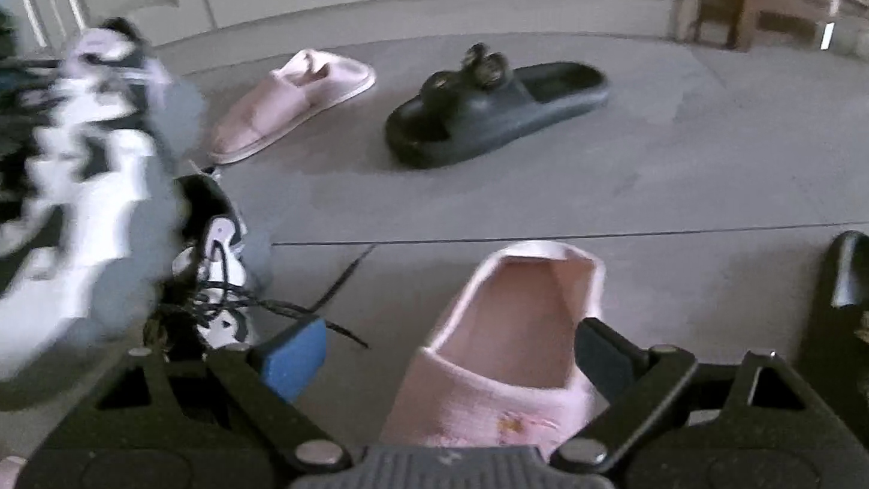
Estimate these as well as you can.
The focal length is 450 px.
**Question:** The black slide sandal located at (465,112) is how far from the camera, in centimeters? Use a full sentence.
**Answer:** The z-distance from the camera to the black slide sandal located at (465,112) is 41 cm.

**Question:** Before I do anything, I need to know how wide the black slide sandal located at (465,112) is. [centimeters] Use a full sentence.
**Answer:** To fit around the black slide sandal located at (465,112), the fingers should spread 10 cm.

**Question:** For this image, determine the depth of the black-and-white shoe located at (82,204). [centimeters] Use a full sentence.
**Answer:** The range from the camera to the black-and-white shoe located at (82,204) is 12 cm.

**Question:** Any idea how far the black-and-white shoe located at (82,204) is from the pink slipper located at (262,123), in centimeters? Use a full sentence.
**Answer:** distance from the black-and-white shoe located at (82,204) to the pink slipper located at (262,123) is roughly 36 cm

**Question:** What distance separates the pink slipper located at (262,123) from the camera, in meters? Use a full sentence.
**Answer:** The z-distance from the camera to the pink slipper located at (262,123) is 0.46 m.

